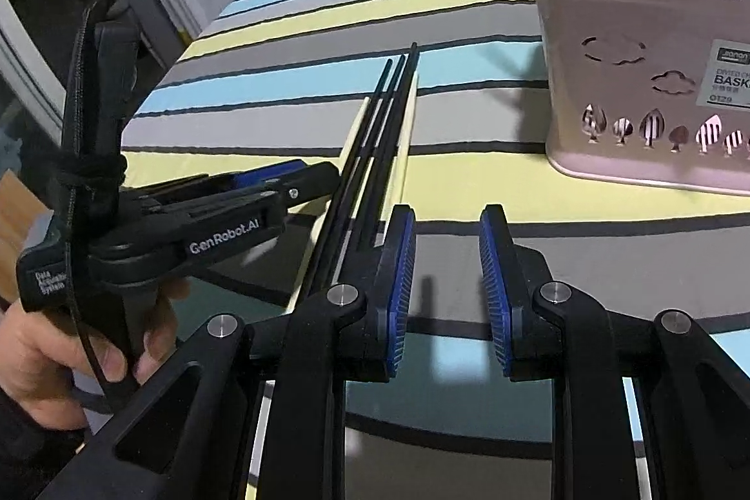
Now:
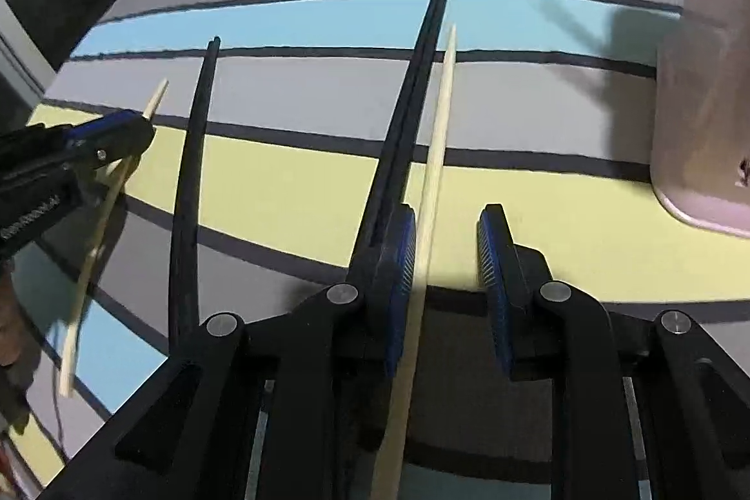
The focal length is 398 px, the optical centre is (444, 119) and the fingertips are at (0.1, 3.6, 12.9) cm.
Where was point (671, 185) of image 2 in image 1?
[554, 151]
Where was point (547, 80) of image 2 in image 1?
[480, 99]
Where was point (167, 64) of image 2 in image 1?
[228, 114]
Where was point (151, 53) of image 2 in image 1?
[212, 108]
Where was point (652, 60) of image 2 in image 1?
[547, 75]
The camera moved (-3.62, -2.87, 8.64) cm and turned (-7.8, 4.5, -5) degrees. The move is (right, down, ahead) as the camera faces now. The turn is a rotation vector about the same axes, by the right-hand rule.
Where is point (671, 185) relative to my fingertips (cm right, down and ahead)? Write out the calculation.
Same point in image 1: (554, 151)
Lens distortion: too large to triangulate
Depth ~ 11.7 cm
Right of the camera ~ 7.6 cm
Down from the camera ~ 2.2 cm
From the fingertips = (right, down, depth) - fingertips = (7.6, 2.2, 11.7) - (0.1, 3.6, 12.9) = (7.5, -1.4, -1.2) cm
Is that point where the fingertips would close? no
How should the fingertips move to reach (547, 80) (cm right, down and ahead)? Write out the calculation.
Same point in image 1: (480, 99)
Lens distortion: small
Without the rotation = (480, 99) rotated by (7.8, -4.5, 5) degrees = (453, 46)
Parallax in x = 453 - 547 = -94 px
Pixels from centre = 453 - 444 = 9 px
Depth = (focal length * move right - pixels from centre * move ahead) / parallax = (398 * (-3.62) - 9 * 8.64) / (-94) = (-1440.76 - 77.76) / (-94) = -1518.52 / (-94) = 16.2 cm
Right of the camera = (x - centre x) * depth / focal length = (547 - 444) * 16.2 / 398 = 4.2 cm
Down from the camera = (y - centre y) * depth / focal length = (80 - 119) * 16.2 / 398 = -1.6 cm
From the fingertips = (right, down, depth) - fingertips = (4.2, -1.6, 16.2) - (0.1, 3.6, 12.9) = (4.1, -5.2, 3.3) cm
Is that point where the fingertips would close? no
